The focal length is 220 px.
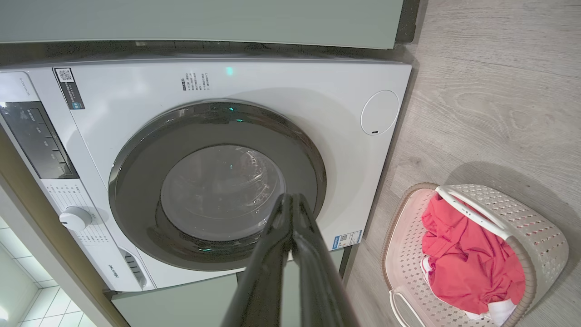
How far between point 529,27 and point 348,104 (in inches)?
12.79

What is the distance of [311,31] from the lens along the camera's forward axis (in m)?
0.443

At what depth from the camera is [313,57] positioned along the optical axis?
48.4 cm

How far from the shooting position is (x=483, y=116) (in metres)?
0.409

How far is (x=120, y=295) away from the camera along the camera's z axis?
639 mm

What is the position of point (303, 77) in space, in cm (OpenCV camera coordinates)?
(3.3, -18.0, 47.0)

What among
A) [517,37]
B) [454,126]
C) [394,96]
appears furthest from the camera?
[394,96]

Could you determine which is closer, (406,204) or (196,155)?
(406,204)

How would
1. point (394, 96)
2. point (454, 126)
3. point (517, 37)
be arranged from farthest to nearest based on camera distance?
point (394, 96)
point (454, 126)
point (517, 37)

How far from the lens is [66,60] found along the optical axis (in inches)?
14.65

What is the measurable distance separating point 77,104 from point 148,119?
12.0 cm

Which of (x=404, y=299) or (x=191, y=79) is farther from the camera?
(x=404, y=299)

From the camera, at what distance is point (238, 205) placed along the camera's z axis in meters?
0.614

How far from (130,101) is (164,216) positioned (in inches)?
10.82

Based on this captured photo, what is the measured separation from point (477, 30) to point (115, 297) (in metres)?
1.113

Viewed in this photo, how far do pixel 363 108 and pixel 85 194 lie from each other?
26.04 inches

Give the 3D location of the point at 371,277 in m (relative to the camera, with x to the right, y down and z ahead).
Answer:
(0.315, 0.432, 0.827)

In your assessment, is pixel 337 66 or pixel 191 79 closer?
pixel 191 79

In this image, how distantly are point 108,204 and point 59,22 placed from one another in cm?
36.1

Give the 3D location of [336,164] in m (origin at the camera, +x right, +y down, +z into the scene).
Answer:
(0.129, 0.004, 0.600)

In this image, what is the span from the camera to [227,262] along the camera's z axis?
0.631 meters

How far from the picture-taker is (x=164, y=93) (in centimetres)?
41.5

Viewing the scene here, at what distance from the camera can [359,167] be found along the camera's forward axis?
0.633 metres
